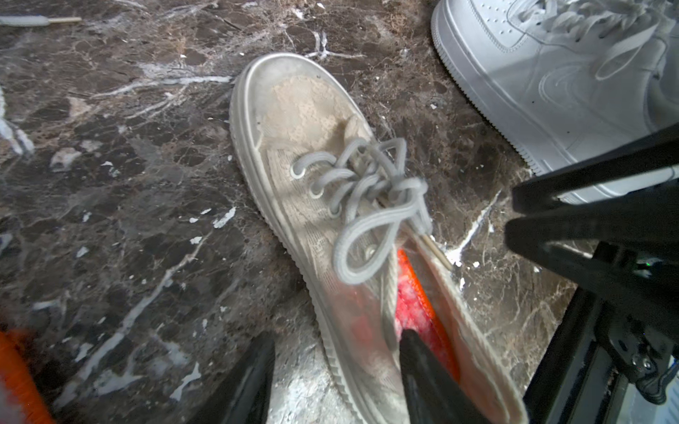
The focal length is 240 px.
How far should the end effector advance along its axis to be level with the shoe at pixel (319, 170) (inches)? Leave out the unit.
3
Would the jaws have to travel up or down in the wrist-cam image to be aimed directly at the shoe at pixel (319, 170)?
up
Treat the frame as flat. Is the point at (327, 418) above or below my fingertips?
below
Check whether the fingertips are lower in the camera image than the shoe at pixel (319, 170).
yes
